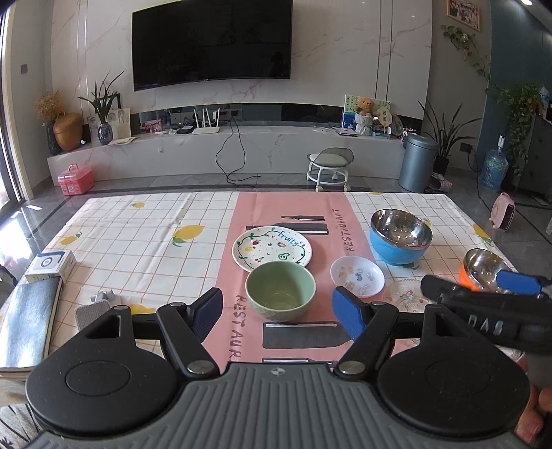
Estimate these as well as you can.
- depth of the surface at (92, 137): 178 centimeters
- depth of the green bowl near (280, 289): 40 centimeters
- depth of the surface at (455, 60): 148 centimeters
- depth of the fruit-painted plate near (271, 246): 50 centimeters
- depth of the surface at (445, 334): 8 centimeters
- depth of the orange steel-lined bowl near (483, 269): 37 centimeters
